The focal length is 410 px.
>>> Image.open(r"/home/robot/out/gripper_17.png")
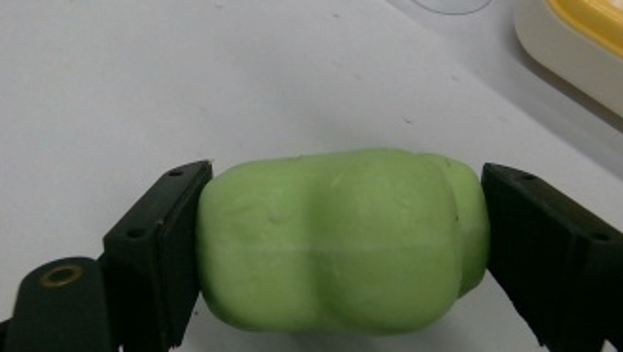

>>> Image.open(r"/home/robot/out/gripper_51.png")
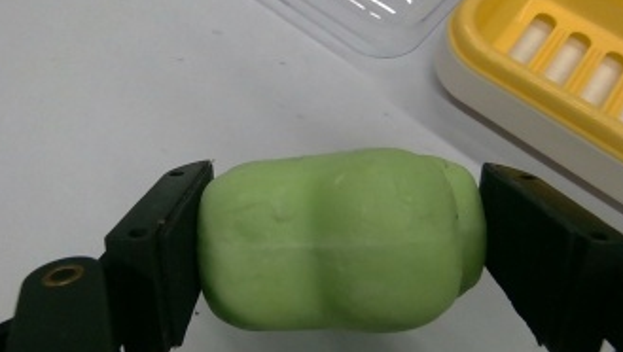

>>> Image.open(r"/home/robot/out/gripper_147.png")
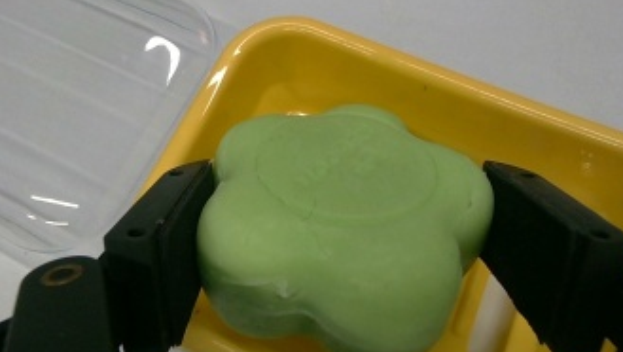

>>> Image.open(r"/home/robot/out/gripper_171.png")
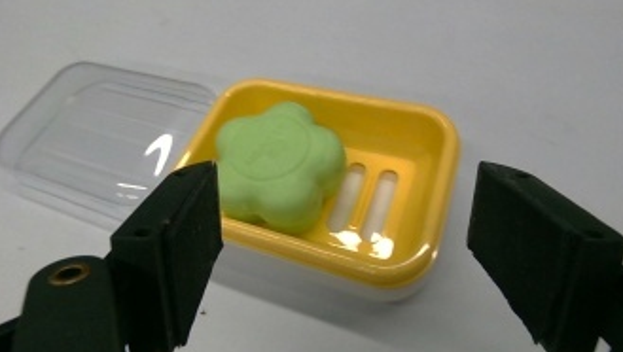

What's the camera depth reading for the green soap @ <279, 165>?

183 mm

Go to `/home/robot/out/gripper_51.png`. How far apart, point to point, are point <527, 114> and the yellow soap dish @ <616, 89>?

59 mm

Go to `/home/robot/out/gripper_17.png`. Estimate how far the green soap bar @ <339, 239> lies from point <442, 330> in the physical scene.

77 mm

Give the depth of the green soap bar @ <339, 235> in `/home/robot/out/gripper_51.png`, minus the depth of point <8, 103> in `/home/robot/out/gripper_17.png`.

-78 mm

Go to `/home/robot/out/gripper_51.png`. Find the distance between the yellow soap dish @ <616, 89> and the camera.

178 mm

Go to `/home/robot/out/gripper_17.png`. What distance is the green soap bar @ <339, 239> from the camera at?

70 mm

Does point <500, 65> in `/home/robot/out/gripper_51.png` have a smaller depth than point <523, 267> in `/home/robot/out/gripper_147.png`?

nope

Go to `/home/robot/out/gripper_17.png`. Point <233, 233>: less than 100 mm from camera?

yep

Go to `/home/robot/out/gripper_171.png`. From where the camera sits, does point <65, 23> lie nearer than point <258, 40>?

nope

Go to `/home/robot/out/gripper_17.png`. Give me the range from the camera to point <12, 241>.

133 mm

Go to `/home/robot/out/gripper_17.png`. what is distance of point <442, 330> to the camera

128 mm

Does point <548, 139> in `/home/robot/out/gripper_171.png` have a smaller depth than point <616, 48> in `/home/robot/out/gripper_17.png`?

nope

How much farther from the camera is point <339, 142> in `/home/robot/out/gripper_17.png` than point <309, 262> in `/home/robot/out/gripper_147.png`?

80 mm

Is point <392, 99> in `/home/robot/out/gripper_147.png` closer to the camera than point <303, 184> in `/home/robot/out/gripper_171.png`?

yep

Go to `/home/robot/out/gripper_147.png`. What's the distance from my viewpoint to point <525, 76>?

150 mm

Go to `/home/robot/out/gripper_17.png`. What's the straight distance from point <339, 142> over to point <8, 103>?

122 mm

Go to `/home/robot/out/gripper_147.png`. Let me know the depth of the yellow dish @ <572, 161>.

112 mm

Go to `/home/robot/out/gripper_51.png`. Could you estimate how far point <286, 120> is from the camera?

179 mm

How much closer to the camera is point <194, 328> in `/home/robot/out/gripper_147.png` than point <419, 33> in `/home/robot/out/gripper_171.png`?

195 mm

